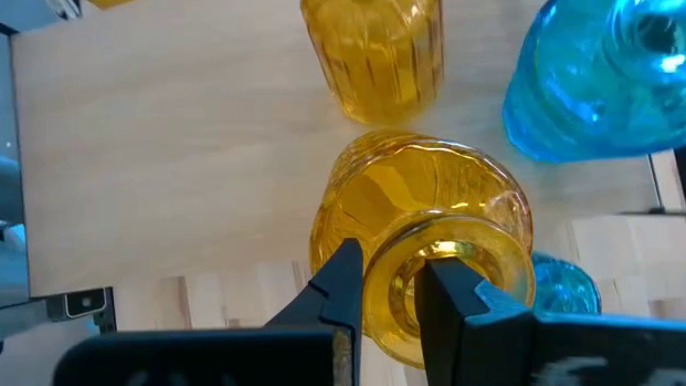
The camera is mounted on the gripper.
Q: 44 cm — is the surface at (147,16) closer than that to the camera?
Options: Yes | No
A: Yes
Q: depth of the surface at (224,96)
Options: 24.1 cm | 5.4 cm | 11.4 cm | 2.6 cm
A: 24.1 cm
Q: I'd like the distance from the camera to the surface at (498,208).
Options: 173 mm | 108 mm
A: 108 mm
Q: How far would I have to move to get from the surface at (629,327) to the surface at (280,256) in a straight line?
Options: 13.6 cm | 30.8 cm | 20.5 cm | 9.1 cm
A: 20.5 cm
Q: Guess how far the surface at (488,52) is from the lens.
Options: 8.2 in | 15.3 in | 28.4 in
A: 8.2 in
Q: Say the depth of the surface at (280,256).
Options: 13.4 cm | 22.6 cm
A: 22.6 cm
